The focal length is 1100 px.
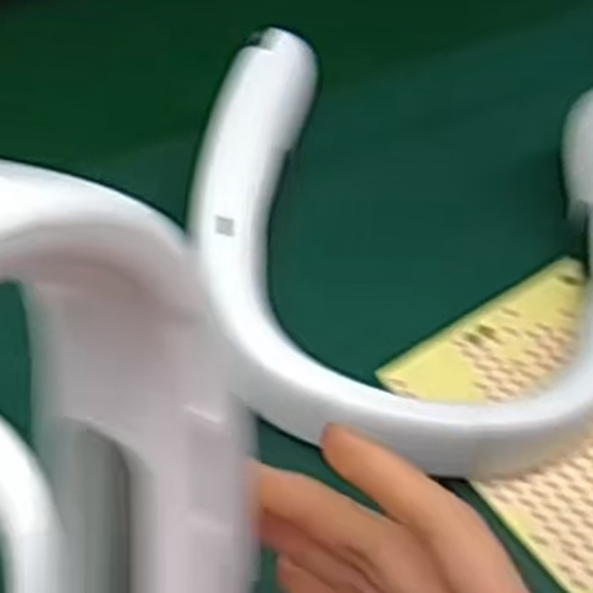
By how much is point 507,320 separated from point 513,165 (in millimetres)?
83

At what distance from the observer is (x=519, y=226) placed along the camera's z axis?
1.651 ft

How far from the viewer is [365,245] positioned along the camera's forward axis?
0.503m

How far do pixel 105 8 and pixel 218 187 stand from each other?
28.0cm

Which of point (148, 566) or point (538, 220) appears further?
point (538, 220)

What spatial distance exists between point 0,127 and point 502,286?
382mm

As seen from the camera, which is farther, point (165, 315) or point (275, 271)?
point (275, 271)

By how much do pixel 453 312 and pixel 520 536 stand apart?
0.103 m

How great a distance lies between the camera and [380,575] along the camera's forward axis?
31.0 cm

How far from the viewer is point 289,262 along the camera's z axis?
1.659 ft

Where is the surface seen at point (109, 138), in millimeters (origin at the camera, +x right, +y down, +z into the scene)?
(-120, -102, 695)

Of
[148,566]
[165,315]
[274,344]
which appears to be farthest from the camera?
[274,344]

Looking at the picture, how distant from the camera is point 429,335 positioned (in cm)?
47.7

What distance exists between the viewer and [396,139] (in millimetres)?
535

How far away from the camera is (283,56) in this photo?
495 millimetres

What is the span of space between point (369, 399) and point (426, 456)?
31mm

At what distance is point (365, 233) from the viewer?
50.6cm

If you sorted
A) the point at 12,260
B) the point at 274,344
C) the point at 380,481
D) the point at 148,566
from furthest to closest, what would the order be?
the point at 274,344
the point at 380,481
the point at 148,566
the point at 12,260

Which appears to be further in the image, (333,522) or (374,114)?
(374,114)

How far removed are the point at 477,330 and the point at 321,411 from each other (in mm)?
107

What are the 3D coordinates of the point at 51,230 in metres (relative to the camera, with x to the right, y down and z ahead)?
(-0.041, -0.011, 0.179)

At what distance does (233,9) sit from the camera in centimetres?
66.2

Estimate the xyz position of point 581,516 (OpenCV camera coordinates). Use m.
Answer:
(0.110, 0.084, 0.432)
